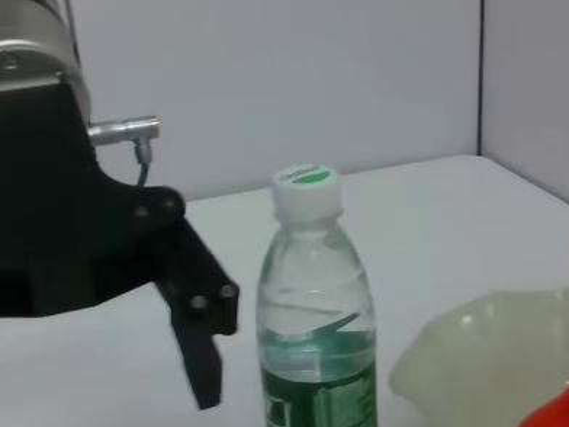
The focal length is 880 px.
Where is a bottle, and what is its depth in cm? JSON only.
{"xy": [317, 343], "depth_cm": 41.7}
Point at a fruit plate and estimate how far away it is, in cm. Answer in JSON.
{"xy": [488, 362], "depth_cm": 52.5}
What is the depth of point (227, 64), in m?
0.839
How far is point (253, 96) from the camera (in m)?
0.857
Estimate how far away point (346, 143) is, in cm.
89.9
